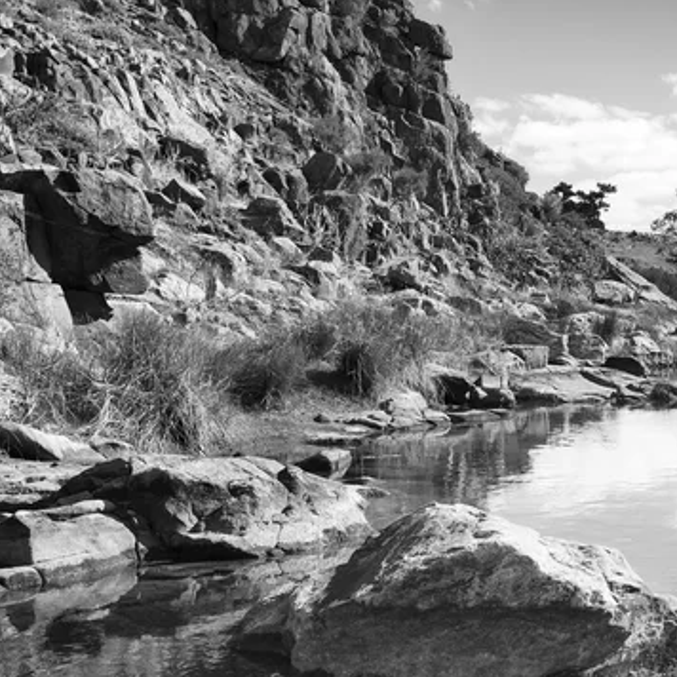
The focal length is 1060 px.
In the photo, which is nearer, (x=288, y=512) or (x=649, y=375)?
(x=288, y=512)

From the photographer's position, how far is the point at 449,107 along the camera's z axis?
63696 millimetres

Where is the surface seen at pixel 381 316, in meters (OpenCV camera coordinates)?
(0.84, -0.42, 20.74)

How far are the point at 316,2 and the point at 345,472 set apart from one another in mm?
50407

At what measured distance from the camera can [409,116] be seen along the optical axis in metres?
60.4

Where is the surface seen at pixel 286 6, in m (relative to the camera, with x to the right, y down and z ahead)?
(-2.63, -16.90, 56.19)

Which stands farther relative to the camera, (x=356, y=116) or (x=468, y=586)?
(x=356, y=116)

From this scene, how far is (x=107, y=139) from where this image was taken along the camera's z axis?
32526 millimetres

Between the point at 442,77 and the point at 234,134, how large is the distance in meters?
24.1

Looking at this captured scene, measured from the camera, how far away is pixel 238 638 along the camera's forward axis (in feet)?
21.1

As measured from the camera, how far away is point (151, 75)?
137 feet

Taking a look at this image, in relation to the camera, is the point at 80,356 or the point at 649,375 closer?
the point at 80,356

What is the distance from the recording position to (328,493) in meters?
9.57

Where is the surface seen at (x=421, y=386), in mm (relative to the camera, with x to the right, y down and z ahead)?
(1586, 931, 20271)

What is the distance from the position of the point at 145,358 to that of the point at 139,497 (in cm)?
415

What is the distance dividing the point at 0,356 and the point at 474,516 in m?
7.98

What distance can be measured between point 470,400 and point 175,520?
12865mm

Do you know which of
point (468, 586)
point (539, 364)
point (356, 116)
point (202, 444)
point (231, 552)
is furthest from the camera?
point (356, 116)

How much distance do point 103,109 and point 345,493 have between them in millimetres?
28147

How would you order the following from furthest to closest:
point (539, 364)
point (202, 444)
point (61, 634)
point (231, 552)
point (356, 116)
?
point (356, 116) → point (539, 364) → point (202, 444) → point (231, 552) → point (61, 634)

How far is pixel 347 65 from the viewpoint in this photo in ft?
194

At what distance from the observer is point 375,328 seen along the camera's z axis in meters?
19.7

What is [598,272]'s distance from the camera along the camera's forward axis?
208 feet
